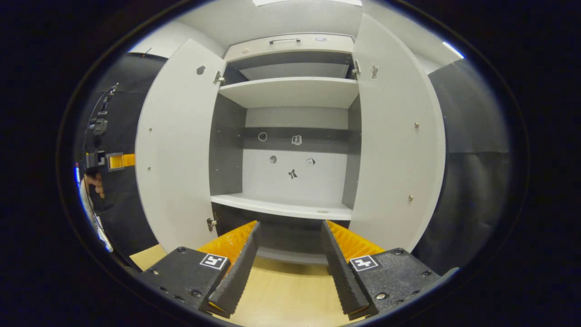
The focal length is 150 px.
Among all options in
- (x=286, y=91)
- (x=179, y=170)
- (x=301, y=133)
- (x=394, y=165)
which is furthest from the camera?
(x=301, y=133)

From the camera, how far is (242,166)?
2.155ft

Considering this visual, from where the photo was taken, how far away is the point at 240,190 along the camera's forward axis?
65.2cm

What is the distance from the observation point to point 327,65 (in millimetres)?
411

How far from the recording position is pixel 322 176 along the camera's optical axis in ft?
1.98

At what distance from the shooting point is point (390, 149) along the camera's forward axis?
0.592 ft

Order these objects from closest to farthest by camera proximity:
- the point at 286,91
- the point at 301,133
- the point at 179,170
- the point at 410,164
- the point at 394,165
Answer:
the point at 410,164 → the point at 394,165 → the point at 179,170 → the point at 286,91 → the point at 301,133

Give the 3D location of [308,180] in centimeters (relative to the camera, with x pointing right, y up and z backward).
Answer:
(7.6, -6.8, -61.8)

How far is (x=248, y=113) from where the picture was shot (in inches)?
24.96

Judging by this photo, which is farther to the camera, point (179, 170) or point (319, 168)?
point (319, 168)

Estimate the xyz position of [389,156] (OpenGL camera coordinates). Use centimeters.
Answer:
(14.8, 1.7, -18.4)

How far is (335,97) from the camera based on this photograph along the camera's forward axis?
0.44 meters

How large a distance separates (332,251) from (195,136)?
0.45 meters

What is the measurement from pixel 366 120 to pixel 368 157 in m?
0.10

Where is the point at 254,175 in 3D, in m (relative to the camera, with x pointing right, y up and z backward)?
(-0.169, -0.044, -0.661)

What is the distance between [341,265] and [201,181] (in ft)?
1.50

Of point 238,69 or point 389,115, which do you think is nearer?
point 389,115

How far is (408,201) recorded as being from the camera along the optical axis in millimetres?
120

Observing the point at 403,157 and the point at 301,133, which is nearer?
the point at 403,157

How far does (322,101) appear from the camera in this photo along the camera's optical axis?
0.50 m

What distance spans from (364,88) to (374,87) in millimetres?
72

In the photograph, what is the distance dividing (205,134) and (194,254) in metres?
0.43

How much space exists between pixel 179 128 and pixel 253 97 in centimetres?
31.2
